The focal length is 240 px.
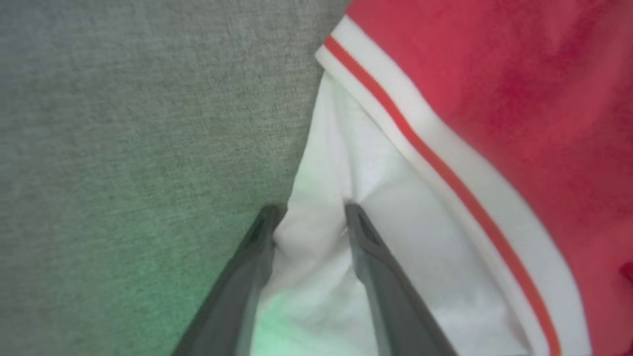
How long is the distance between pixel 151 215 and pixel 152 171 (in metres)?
0.02

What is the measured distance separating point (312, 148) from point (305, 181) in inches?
0.51

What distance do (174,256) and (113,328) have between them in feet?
0.13

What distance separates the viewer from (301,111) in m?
0.10

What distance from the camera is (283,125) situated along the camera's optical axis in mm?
94

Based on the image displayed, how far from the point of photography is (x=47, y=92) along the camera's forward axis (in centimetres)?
7.6

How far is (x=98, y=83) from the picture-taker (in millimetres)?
79

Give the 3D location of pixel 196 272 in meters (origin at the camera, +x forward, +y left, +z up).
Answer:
(0.096, 0.048, -0.042)

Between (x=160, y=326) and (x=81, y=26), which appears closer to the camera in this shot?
(x=81, y=26)

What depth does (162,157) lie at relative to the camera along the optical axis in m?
0.09

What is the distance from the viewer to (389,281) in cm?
7.0

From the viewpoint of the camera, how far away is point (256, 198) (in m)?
0.10

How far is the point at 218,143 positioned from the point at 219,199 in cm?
2.2

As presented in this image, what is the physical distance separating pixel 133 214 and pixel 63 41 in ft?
0.20

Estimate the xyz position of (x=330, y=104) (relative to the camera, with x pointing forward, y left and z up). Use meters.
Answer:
(0.093, -0.006, 0.025)

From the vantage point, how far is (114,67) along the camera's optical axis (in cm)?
7.9

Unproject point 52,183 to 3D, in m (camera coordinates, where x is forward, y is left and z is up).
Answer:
(0.081, 0.092, -0.005)

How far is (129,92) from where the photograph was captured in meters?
0.08

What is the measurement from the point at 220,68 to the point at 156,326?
107 millimetres
